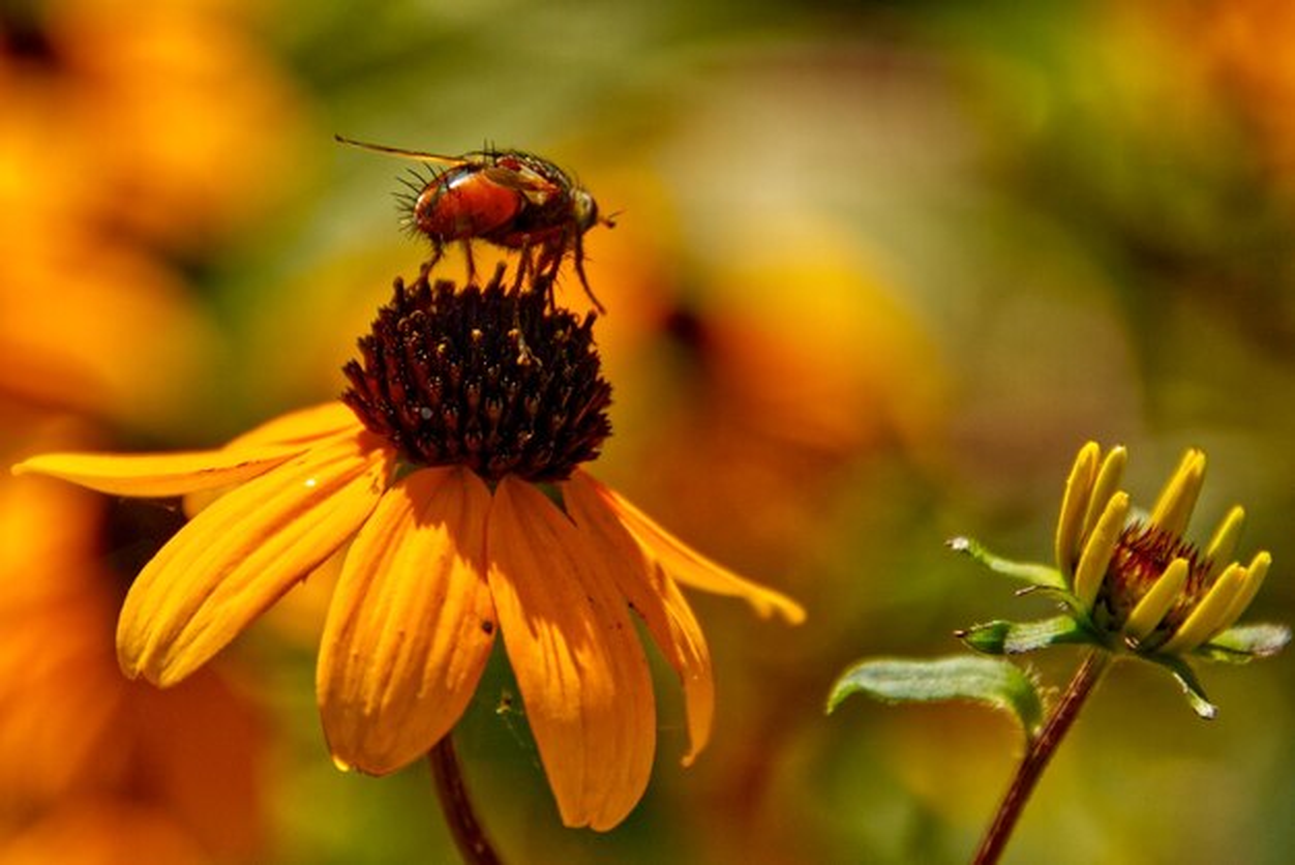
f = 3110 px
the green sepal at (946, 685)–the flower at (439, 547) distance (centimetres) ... 2.8
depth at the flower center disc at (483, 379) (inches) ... 7.0
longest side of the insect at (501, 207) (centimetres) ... 1.6
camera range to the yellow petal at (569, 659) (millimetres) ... 161
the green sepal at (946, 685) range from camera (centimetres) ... 16.2
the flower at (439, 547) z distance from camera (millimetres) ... 167
